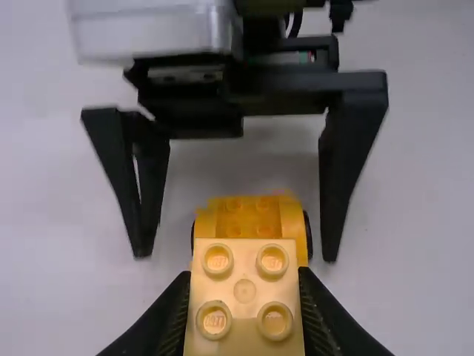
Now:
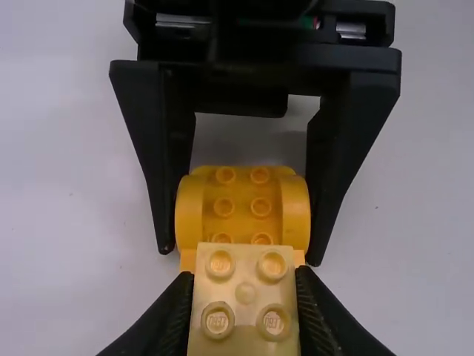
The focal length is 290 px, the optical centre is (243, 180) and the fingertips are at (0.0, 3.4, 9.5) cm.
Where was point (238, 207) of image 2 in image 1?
[246, 230]
